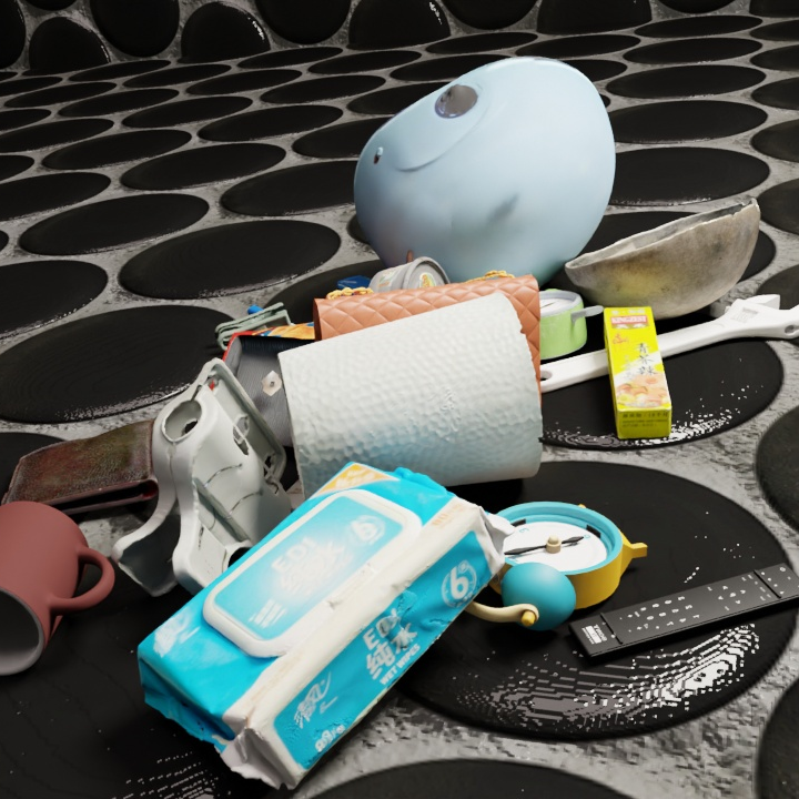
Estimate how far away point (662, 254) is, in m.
0.887
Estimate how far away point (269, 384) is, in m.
0.830
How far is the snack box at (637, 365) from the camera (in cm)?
81.7
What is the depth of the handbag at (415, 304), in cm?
80.2
